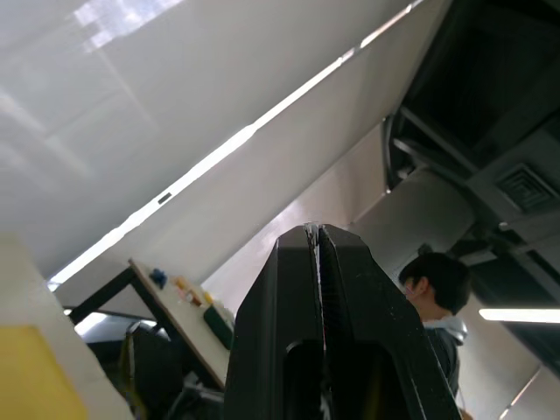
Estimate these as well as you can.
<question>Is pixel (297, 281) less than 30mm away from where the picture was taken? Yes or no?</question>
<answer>no</answer>
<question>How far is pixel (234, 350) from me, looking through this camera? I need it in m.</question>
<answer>0.061</answer>
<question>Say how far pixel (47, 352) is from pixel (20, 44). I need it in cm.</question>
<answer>66.0</answer>
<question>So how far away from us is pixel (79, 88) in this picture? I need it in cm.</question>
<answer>90.0</answer>
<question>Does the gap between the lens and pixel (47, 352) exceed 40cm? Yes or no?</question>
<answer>yes</answer>
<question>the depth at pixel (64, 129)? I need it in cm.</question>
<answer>94.6</answer>
